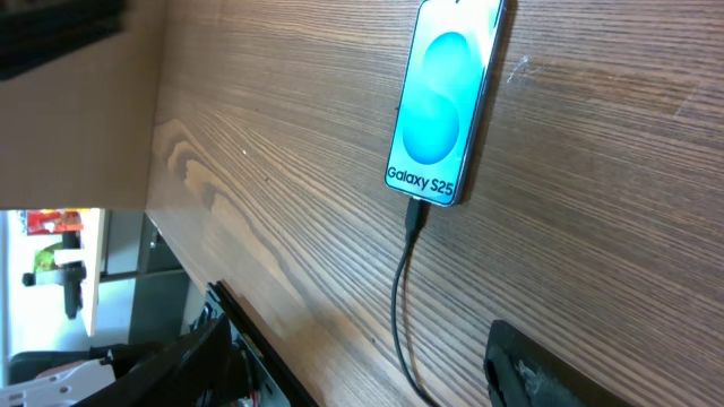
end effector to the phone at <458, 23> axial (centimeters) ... 20.9
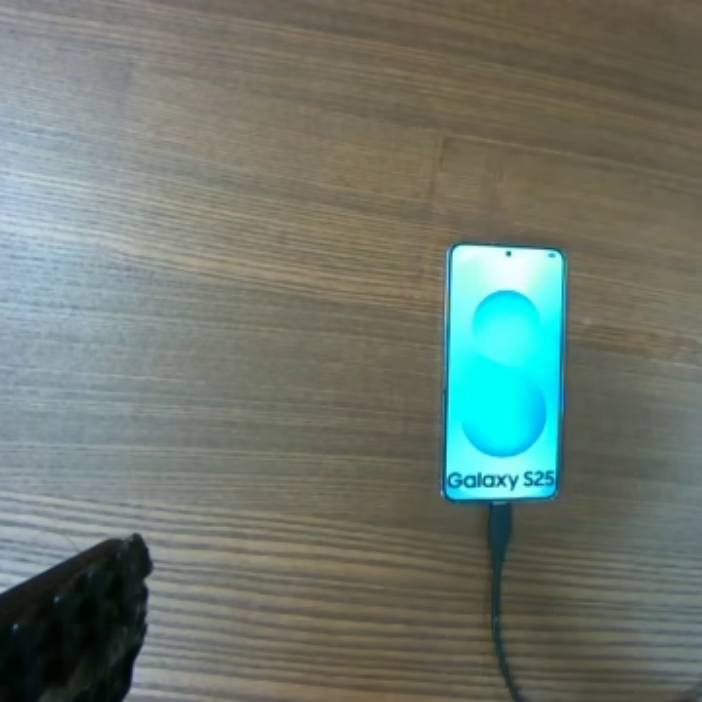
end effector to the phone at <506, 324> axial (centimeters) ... 25.8
